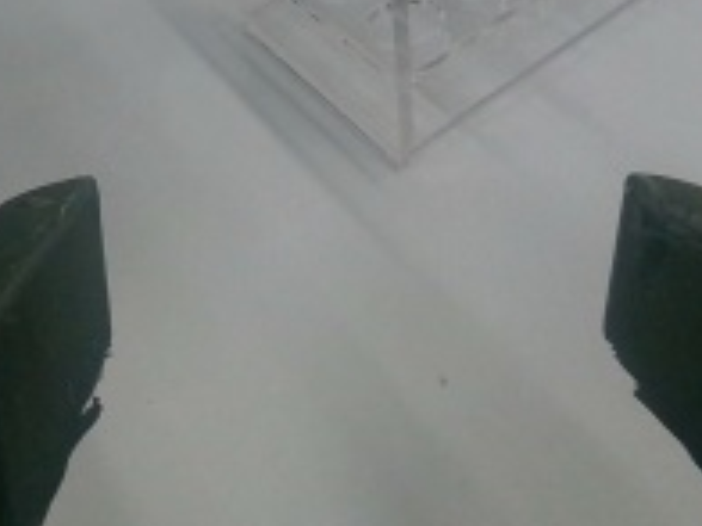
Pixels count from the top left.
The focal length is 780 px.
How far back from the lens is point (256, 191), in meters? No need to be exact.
0.21 meters
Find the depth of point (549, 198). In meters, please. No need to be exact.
0.20 meters
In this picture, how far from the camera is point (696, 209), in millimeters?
93 millimeters
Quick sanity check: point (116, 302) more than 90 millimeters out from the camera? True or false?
true
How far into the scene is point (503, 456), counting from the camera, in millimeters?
168 millimeters
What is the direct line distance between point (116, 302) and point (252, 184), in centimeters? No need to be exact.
5 centimeters
